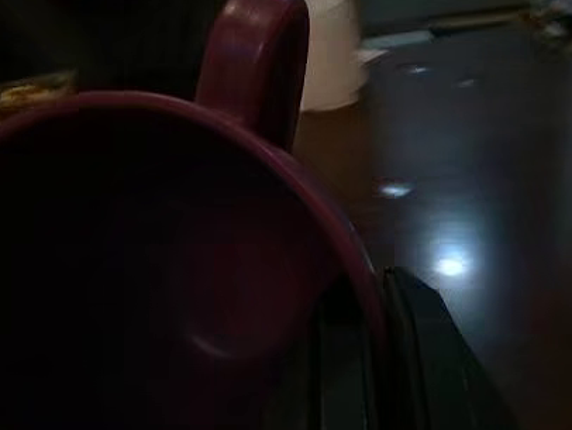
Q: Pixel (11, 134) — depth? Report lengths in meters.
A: Pixel (11, 134) is at a depth of 0.090 meters.
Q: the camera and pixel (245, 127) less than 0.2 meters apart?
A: Yes.
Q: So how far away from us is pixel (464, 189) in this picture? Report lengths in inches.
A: Seen from the camera, pixel (464, 189) lies at a depth of 15.6 inches.
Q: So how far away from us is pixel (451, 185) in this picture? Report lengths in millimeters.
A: The depth of pixel (451, 185) is 407 millimeters.
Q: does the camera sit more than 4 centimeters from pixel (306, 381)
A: Yes.
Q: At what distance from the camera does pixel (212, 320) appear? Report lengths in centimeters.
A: The distance between the lens and pixel (212, 320) is 14.3 centimeters.
